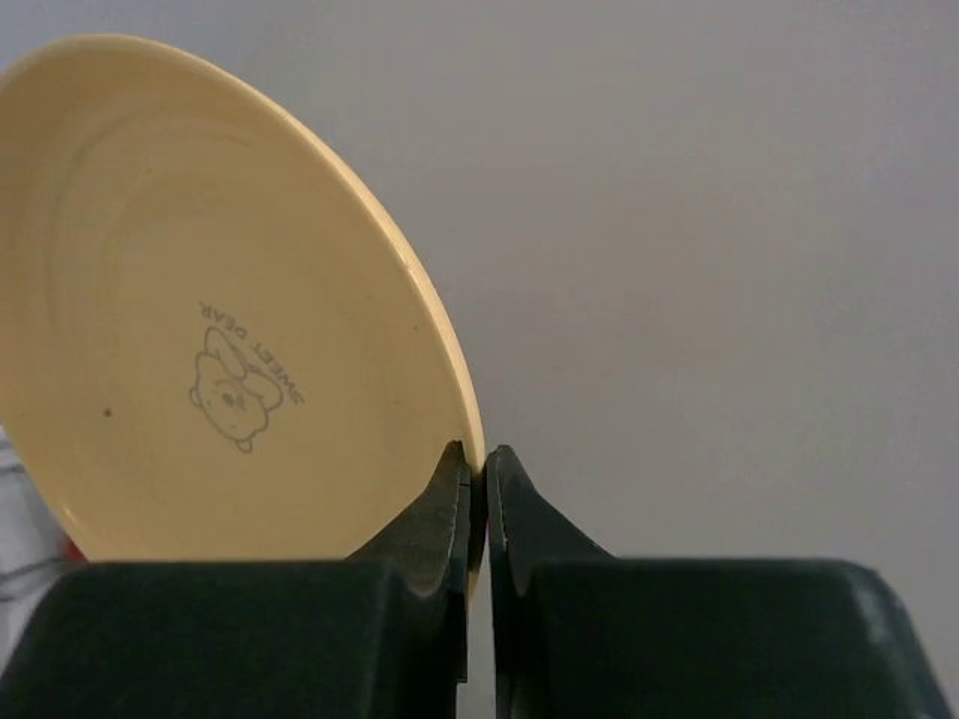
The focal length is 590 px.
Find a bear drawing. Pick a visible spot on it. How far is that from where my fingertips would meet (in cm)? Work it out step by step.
Where the fingertips would meet: pixel (479, 452), depth ≈ 14.9 cm
Bear drawing: pixel (237, 397), depth ≈ 17.9 cm
Forward = object depth - fingertip depth = 17.9 - 14.9 = 3.0 cm
Right of the fingertips ≈ -7.4 cm
Down from the fingertips ≈ -1.2 cm
Total distance = √(forward² + right² + down²) = √(3.0² + (-7.4)² + (-1.2)²) = 8.1 cm
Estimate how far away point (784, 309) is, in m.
0.292
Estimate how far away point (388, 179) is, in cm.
41.4
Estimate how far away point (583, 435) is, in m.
0.375
